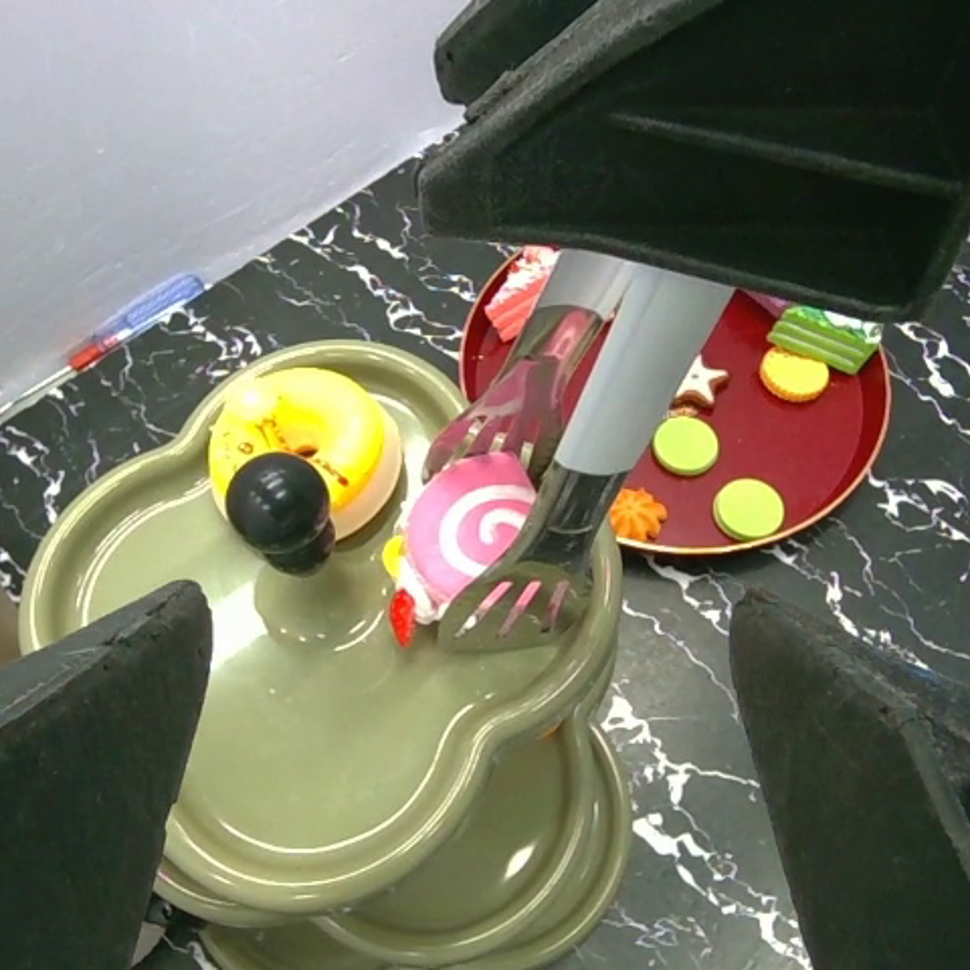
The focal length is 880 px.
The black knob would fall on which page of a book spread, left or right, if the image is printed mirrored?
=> right
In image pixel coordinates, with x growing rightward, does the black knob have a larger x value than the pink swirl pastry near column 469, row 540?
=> no
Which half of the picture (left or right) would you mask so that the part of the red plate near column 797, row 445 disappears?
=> right
